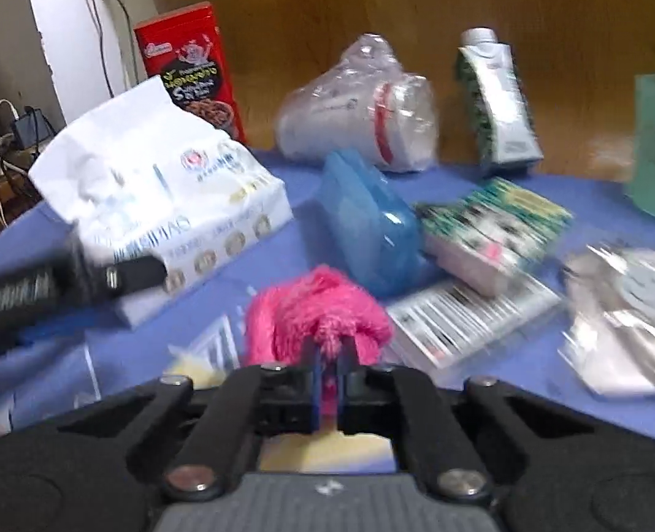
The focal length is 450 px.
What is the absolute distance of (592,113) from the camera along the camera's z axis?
361mm

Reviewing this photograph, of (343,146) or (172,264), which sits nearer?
(172,264)

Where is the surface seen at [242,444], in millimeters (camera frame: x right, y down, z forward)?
(-13, 28, 67)

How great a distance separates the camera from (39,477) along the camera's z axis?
0.05 meters

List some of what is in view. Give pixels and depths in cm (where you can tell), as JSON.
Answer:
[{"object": "blue plastic case", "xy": [370, 219], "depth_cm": 23.8}, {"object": "foil pouch", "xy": [633, 324], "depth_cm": 17.7}, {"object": "fuzzy pink sock", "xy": [317, 314]}, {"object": "barcode packet", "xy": [468, 317], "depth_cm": 21.2}]

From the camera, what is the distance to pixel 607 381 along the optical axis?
0.17 m

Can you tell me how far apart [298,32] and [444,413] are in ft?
1.72

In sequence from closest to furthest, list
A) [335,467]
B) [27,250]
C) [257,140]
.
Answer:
[335,467] → [27,250] → [257,140]

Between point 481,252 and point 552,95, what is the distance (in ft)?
0.86

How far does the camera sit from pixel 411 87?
37.7cm

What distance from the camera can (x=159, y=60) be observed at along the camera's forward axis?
42.4cm

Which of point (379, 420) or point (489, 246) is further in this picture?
point (489, 246)

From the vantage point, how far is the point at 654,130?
255 mm

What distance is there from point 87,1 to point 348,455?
0.80 metres

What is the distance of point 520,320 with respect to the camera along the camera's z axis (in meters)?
0.20

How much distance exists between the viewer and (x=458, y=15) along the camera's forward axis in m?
0.39

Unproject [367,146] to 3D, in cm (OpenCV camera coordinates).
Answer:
(3.5, -10.6, 39.6)

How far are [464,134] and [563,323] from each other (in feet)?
0.81
